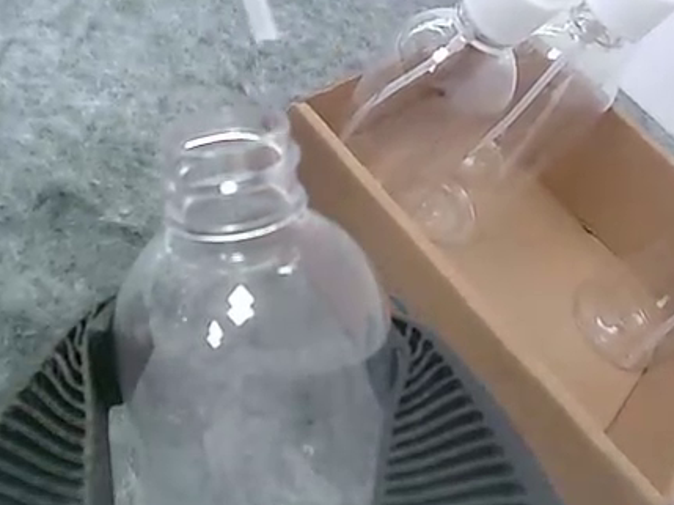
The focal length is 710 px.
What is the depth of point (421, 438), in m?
0.09
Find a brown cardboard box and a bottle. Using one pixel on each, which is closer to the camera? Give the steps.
Brown cardboard box: at (582, 219), depth ≈ 32.9 cm
Bottle: at (233, 373), depth ≈ 10.6 cm
Depths: 10.6 < 32.9
Closer to the camera: bottle
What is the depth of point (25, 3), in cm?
26.8
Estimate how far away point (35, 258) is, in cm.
21.3
